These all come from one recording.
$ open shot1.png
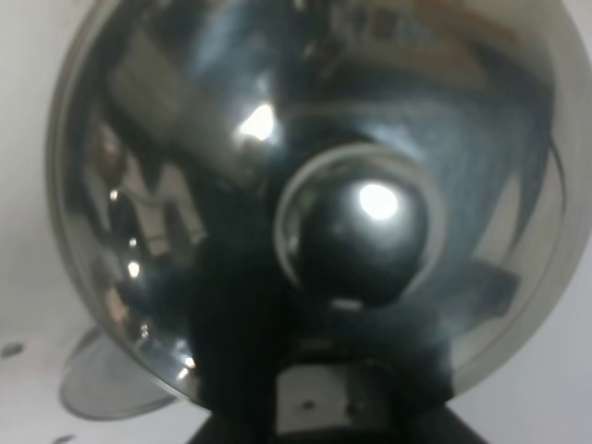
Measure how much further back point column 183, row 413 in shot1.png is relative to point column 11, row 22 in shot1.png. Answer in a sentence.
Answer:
The distance from the camera to point column 183, row 413 in shot1.png exceeds that to point column 11, row 22 in shot1.png by 243 mm.
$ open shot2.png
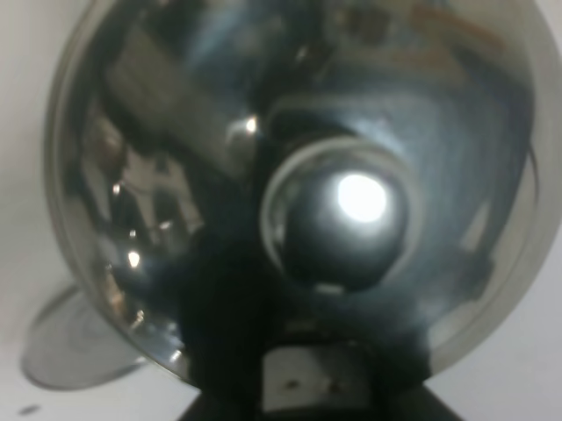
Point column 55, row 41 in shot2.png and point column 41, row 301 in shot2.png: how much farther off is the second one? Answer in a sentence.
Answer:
Along the viewing axis, point column 41, row 301 in shot2.png lies beyond point column 55, row 41 in shot2.png by 79 mm.
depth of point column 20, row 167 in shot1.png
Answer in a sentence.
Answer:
Point column 20, row 167 in shot1.png appears at a camera distance of 196 mm.
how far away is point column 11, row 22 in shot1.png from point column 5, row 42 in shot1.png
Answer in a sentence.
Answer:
The distance of point column 5, row 42 in shot1.png from point column 11, row 22 in shot1.png is about 6 mm.
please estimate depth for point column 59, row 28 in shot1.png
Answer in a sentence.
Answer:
From where the picture was taken, point column 59, row 28 in shot1.png is about 170 mm away.
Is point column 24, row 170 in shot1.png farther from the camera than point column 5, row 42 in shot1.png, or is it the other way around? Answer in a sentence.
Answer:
Looking at point column 24, row 170 in shot1.png and point column 5, row 42 in shot1.png, the one further back is point column 24, row 170 in shot1.png.
